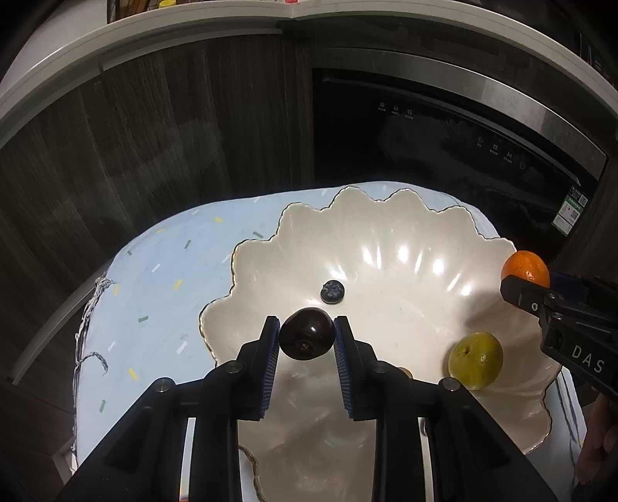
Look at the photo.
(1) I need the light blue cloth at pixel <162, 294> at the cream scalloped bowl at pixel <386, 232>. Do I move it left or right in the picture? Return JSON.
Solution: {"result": "right"}
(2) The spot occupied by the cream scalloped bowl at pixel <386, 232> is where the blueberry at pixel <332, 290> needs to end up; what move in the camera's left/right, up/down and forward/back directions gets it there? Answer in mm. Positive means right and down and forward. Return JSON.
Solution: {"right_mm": 59, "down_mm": -56, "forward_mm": 21}
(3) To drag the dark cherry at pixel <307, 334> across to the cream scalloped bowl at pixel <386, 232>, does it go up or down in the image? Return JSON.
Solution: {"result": "up"}
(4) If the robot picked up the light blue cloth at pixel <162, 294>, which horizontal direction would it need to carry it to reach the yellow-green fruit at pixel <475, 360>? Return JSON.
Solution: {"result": "right"}
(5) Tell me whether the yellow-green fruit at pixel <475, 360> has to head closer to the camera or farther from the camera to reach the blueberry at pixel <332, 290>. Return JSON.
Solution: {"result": "farther"}
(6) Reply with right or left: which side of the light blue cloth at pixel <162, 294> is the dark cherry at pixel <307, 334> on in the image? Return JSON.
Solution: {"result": "right"}
